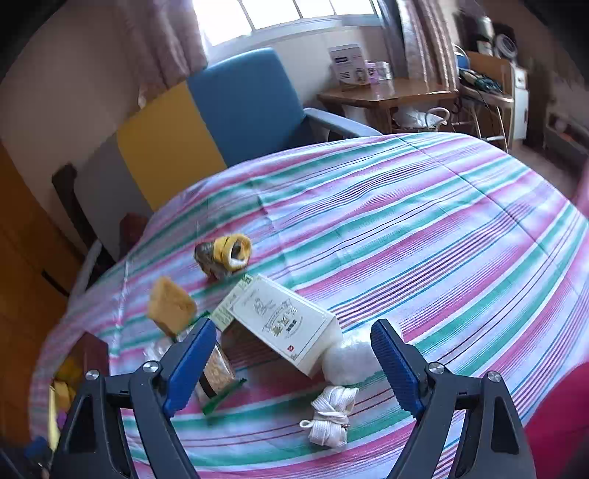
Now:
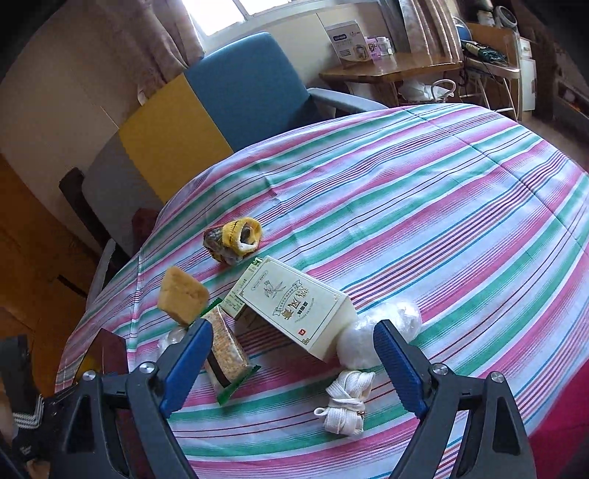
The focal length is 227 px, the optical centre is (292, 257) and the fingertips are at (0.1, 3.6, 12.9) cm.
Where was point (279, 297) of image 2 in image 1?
[269, 314]
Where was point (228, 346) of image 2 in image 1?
[215, 359]
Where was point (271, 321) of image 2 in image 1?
[260, 337]
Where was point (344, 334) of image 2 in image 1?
[329, 352]
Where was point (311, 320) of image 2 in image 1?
[299, 337]
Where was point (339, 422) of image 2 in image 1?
[324, 433]
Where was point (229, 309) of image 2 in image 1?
[218, 323]
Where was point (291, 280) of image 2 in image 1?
[280, 298]
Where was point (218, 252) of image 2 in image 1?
[208, 266]
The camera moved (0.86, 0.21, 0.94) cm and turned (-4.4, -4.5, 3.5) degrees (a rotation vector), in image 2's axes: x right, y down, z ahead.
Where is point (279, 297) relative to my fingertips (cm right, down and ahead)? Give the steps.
Same point in image 1: (269, 314)
Lens distortion: small
Corrected for the turn = (269, 314) rotated by (4.4, 4.5, -3.5) degrees = (290, 296)
Disparity in x = 290 - 279 = 11 px
Pixels from centre = 290 - 292 = -2 px
Depth = (focal length × move right - pixels from centre × move ahead) / disparity = (227 × 0.86 - (-2) × 0.94) / 11 = (195.22 - (-1.88)) / 11 = 197.1 / 11 = 17.9 cm
Right of the camera = (x - centre x) × depth / focal length = (279 - 292) × 17.9 / 227 = -1.0 cm
Down from the camera = (y - centre y) × depth / focal length = (297 - 257) × 17.9 / 227 = 3.2 cm
From the fingertips = (right, down, depth) - fingertips = (-1.0, 3.2, 17.9) - (0.1, 3.6, 12.9) = (-1.1, -0.4, 5.0) cm
Would closing now pinch that exact spot? no
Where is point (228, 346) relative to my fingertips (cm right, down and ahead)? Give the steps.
Same point in image 1: (215, 359)
Lens distortion: too large to triangulate
Depth by eye ≈ 20.9 cm
Right of the camera ≈ -6.4 cm
Down from the camera ≈ 9.0 cm
From the fingertips = (right, down, depth) - fingertips = (-6.4, 9.0, 20.9) - (0.1, 3.6, 12.9) = (-6.5, 5.4, 8.0) cm
Would closing now pinch that exact spot? no
